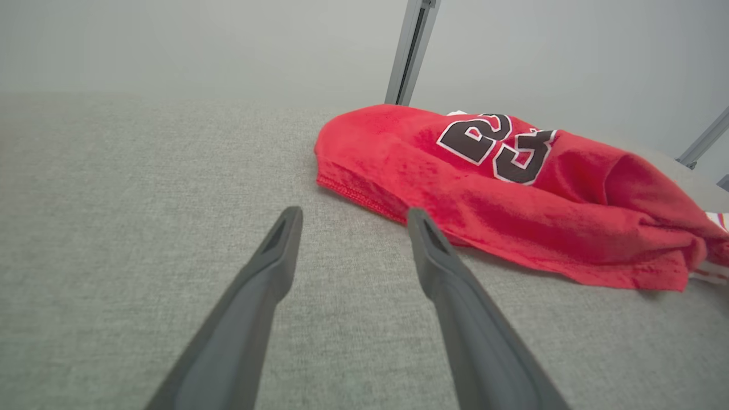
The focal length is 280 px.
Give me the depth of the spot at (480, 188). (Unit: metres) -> 0.187
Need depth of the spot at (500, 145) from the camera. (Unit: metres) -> 0.242
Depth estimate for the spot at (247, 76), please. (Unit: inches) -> 23.1
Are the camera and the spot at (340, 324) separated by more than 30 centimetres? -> No
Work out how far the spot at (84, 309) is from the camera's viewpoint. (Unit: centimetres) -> 11.9
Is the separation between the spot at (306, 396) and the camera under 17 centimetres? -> Yes
